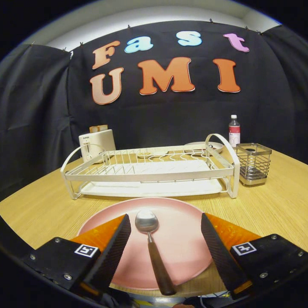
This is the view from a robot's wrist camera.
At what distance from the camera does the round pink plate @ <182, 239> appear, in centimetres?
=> Roughly 16.3 cm.
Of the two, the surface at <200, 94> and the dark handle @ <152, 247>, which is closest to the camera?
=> That's the dark handle @ <152, 247>.
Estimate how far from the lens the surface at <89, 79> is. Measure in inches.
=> Approximately 33.4 in.
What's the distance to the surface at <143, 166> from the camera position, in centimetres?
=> About 47.1 cm from the camera.
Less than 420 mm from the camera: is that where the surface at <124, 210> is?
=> Yes.
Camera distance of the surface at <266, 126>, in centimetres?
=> The camera is 68.1 cm from the surface at <266, 126>.
